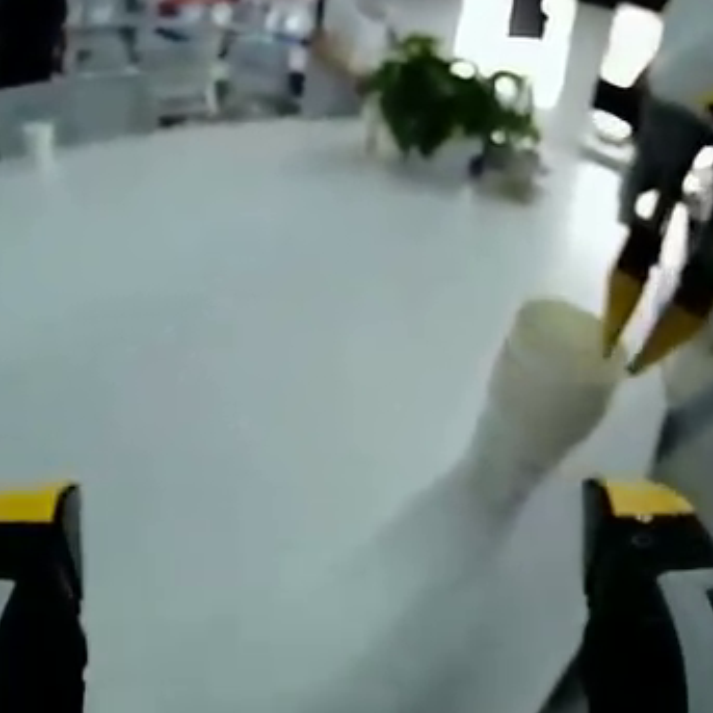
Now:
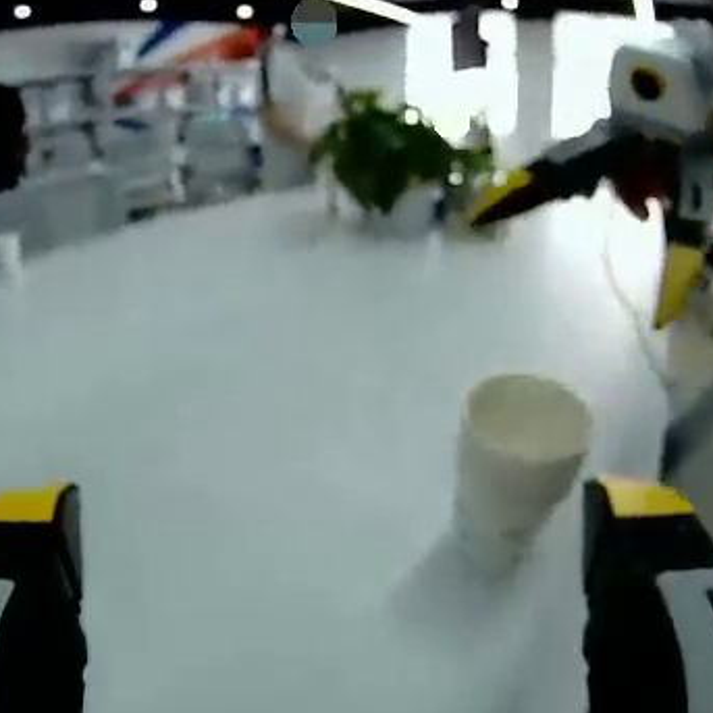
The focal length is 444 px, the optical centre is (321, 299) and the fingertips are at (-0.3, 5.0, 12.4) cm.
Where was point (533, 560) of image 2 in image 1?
[528, 516]
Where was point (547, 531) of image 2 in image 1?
[543, 489]
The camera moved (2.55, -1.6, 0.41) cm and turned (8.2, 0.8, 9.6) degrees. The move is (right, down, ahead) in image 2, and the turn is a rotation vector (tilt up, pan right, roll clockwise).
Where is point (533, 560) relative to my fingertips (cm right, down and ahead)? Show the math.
Same point in image 1: (528, 516)
Lens distortion: large, but it has little effect on this depth
With the camera's turn undone = (528, 516) rotated by (-8.2, -0.8, -9.6) degrees = (578, 557)
Parallax in x = 578 − 533 = 45 px
Pixels from centre = 578 − 321 = 257 px
Depth = (focal length × move right − pixels from centre × move ahead) / parallax = (444 × 2.55 − 257 × 0.41) / 45 = (1132.2 − 105.37) / 45 = 1026.83 / 45 = 22.8 cm
Right of the camera ≈ 13.8 cm
Down from the camera ≈ 17.0 cm
From the fingertips = (right, down, depth) − fingertips = (13.8, 17.0, 22.8) − (-0.3, 5.0, 12.4) = (14.1, 12.0, 10.4) cm
Between the fingers? no
